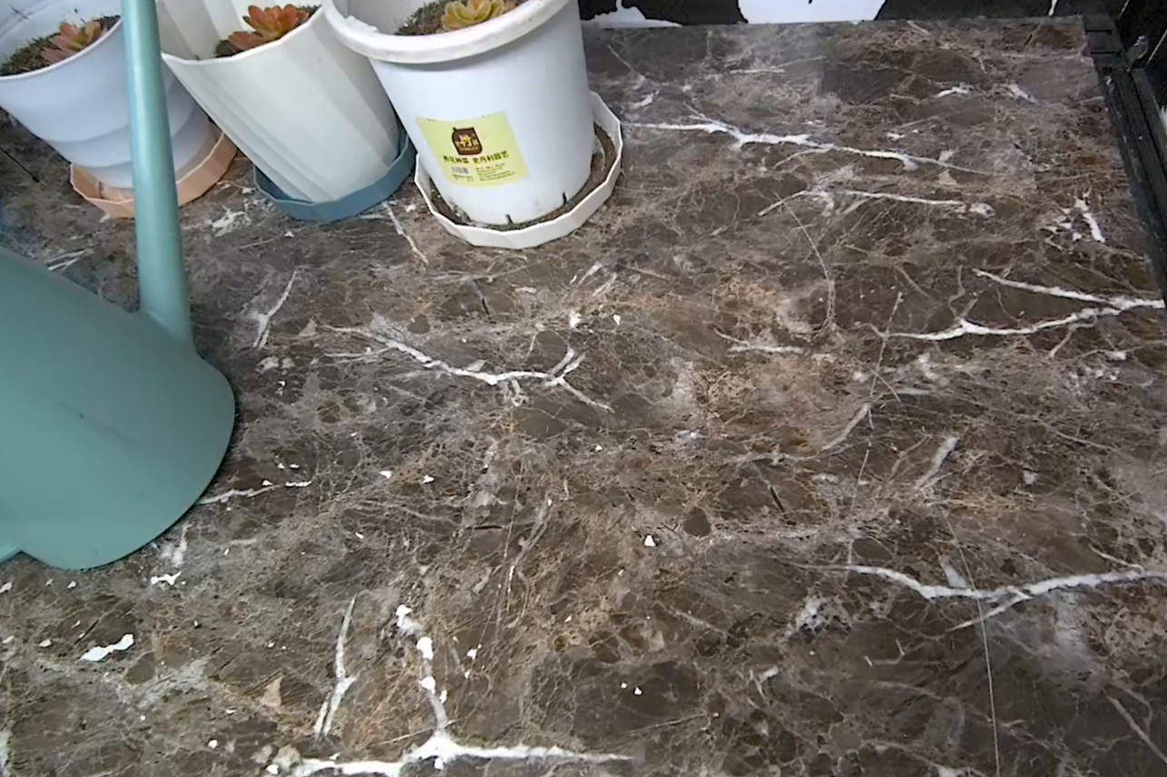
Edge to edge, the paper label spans 5.9 cm.
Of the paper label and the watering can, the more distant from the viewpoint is the paper label.
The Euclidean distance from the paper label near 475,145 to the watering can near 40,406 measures 27.7 cm.
